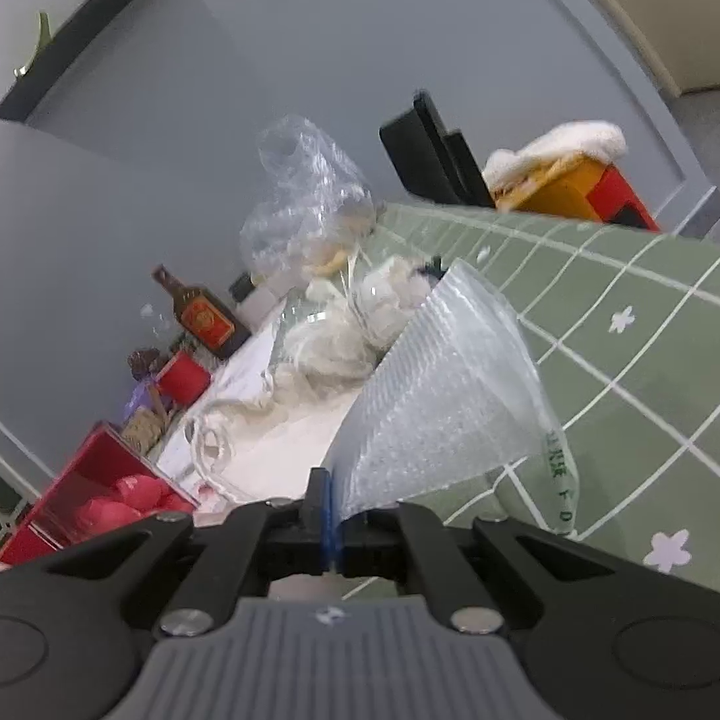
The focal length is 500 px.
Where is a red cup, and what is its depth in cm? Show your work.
Pixel: (181, 378)
Edge pixels: (168, 396), (197, 364)
Apparent size = sqrt((197 - 168)^2 + (396 - 364)^2) = 43 px
Actual size ≈ 8.7 cm
Distance = focal length * actual size / apparent size = 500 * 8.7 / 43 = 101.2 cm
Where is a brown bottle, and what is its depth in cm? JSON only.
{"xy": [200, 312], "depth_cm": 101.1}
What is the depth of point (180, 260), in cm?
115.0
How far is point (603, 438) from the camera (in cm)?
14.4
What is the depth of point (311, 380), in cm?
35.2
